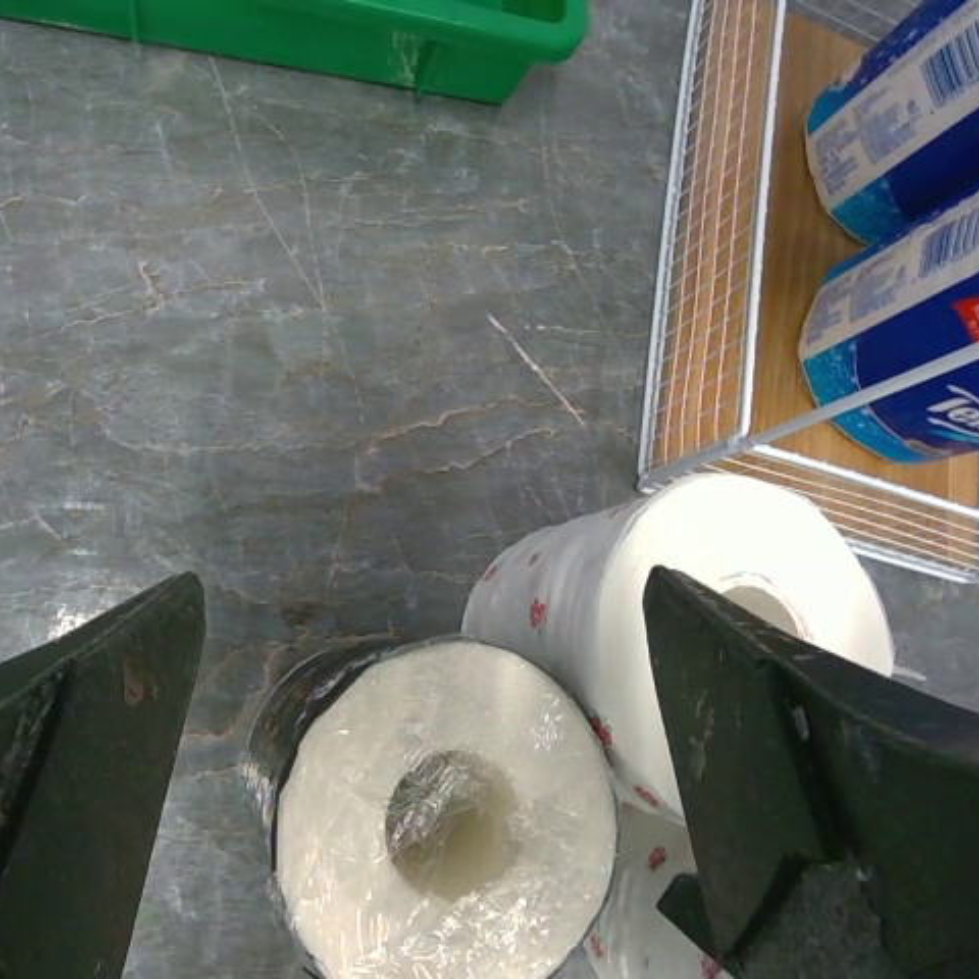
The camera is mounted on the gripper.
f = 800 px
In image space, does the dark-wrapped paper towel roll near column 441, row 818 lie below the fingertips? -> Yes
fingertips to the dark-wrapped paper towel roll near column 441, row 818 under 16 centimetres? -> Yes
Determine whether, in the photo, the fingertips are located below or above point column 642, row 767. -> Above
